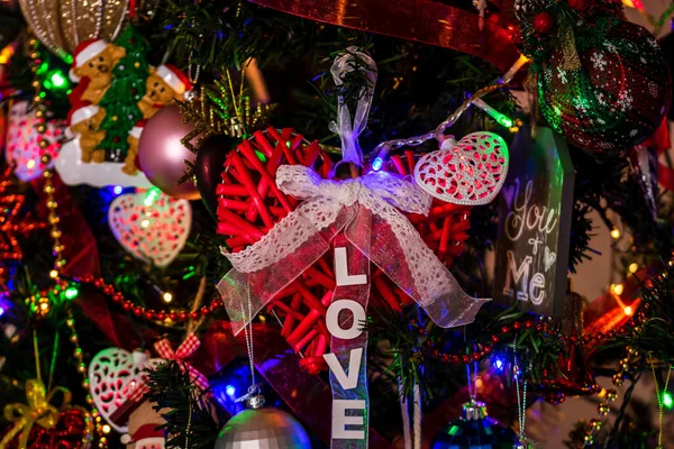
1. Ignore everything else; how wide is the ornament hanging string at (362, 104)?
roughly 2.5 centimeters
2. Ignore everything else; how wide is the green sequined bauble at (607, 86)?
roughly 9.3 centimeters
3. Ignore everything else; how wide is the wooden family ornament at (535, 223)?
roughly 5.2 centimeters
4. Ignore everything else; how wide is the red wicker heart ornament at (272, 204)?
roughly 16.6 centimeters
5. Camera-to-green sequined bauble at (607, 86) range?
The depth is 86.5 centimeters.
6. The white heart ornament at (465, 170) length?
Somewhere around 6.8 centimeters.
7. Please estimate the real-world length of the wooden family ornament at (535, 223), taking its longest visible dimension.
Roughly 13.7 centimeters.
